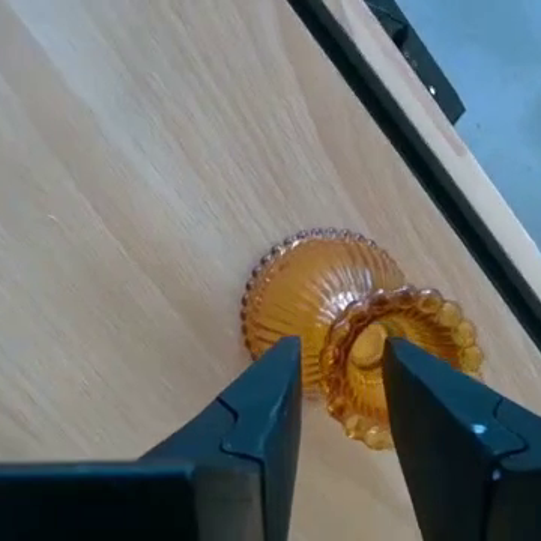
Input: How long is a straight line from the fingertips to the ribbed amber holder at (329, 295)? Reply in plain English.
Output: From the fingertips, the distance to the ribbed amber holder comes to 2.2 inches.
